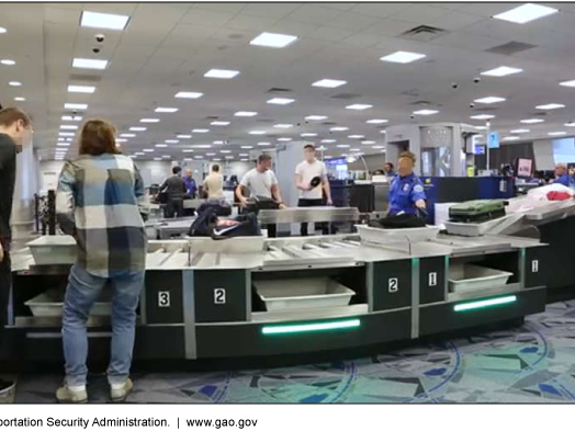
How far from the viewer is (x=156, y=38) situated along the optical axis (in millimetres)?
7178

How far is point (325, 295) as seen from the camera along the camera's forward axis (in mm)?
2840

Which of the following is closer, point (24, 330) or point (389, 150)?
point (24, 330)

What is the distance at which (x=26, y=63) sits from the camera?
322 inches

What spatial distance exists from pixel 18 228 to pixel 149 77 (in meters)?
5.35

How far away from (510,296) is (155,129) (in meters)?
16.3

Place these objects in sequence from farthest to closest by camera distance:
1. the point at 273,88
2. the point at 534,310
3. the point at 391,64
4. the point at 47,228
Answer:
1. the point at 273,88
2. the point at 391,64
3. the point at 47,228
4. the point at 534,310

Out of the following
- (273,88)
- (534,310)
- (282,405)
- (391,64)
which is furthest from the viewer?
(273,88)

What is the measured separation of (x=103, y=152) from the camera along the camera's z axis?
2.38m

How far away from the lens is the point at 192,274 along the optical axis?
267 centimetres

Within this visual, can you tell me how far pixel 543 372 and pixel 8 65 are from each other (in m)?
8.61

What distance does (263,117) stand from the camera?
15.5 metres

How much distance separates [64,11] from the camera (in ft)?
19.5

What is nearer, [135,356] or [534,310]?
[135,356]

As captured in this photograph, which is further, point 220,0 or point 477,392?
point 220,0

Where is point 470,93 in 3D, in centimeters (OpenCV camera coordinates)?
(408, -272, 1178)

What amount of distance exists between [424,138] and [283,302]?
27.9 feet

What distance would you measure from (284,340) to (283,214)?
257 centimetres

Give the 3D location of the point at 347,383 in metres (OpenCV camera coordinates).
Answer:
(0.31, 0.87, 2.71)

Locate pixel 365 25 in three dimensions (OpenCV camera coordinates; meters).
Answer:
(1.00, -2.43, 6.72)

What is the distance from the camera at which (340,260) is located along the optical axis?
2.87 m

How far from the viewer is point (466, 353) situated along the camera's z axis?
317 centimetres

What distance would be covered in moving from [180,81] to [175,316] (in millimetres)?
8238
